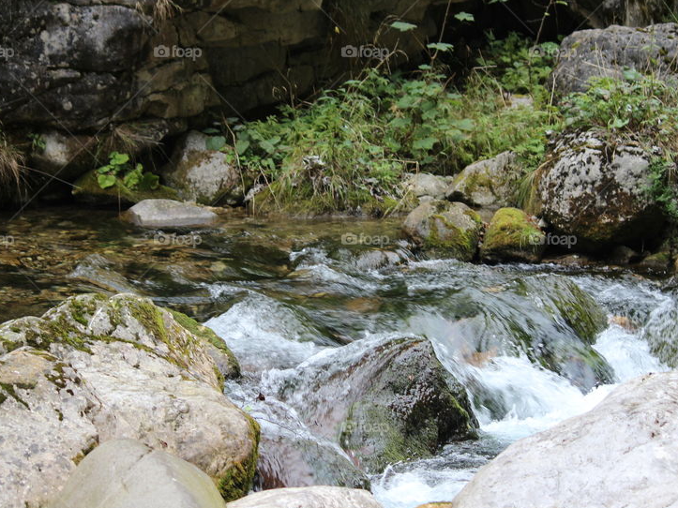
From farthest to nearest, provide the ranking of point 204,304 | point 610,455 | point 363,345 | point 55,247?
point 55,247
point 204,304
point 363,345
point 610,455

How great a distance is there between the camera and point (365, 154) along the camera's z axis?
29.2ft

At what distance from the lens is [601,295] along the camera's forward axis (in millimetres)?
6105

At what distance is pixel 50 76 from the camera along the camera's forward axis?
7.67 m

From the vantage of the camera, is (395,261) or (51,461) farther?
(395,261)

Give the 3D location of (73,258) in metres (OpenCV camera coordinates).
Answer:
(-2.33, 0.04, 6.24)

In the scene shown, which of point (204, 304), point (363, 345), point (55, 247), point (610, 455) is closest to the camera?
point (610, 455)

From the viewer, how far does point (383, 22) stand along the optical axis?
33.6 ft

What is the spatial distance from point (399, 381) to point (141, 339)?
4.55 ft

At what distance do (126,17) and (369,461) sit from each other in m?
6.01

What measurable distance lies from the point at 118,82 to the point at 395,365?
5.58 m

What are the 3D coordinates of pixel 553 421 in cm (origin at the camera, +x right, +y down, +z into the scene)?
(133, 103, 435)

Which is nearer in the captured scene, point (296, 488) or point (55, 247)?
point (296, 488)

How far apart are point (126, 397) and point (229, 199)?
588 cm

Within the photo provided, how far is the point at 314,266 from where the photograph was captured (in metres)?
6.53

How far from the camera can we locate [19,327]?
3158 mm

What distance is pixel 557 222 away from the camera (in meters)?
7.14

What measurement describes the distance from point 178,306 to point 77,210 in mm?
3495

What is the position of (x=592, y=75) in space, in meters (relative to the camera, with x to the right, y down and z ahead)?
(3.15, -2.22, 8.80)

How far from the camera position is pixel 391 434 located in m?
3.73

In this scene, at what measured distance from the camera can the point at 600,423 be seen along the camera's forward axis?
2570 mm

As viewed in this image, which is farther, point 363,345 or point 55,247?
point 55,247

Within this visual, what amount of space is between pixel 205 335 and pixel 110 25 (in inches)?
187
